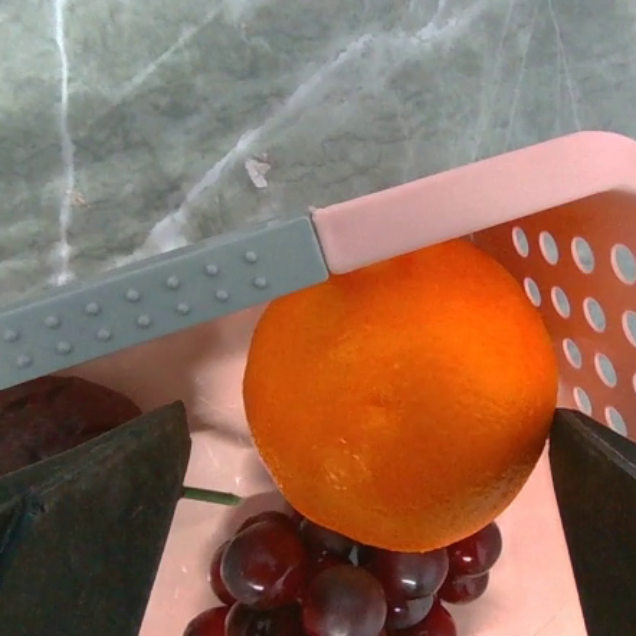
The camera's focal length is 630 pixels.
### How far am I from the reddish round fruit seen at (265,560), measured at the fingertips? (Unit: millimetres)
about 42 mm

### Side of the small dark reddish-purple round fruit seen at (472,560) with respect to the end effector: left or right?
right

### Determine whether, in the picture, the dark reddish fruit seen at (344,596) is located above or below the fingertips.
below

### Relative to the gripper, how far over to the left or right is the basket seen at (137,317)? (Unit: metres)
left: 0.034 m

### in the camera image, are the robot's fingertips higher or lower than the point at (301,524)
higher

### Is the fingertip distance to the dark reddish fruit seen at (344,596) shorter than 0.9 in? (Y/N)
N

